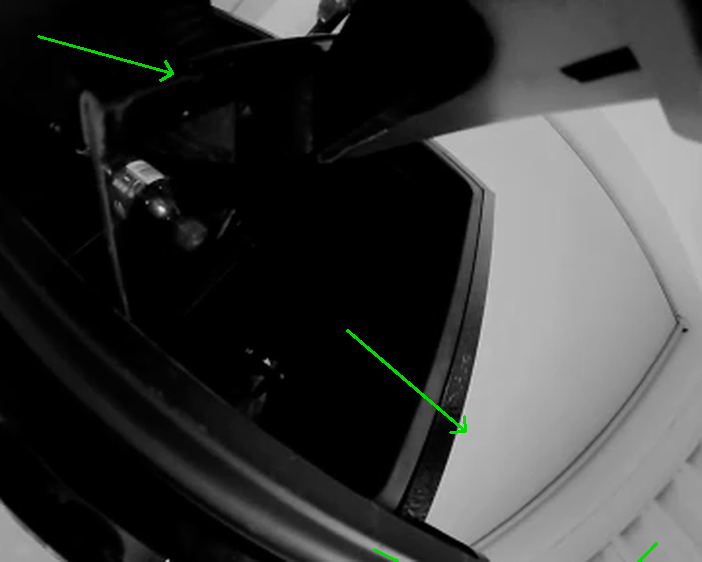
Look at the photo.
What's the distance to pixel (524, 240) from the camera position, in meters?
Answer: 1.007
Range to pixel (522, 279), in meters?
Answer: 1.020
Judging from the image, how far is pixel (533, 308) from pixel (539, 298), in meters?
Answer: 0.041
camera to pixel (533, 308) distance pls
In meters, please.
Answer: 1.036
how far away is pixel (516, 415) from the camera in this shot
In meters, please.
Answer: 1.080
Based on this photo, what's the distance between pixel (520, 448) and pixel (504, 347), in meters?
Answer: 0.485
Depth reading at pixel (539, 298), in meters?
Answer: 1.035
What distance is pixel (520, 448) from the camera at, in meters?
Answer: 1.106
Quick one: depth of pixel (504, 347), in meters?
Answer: 1.039
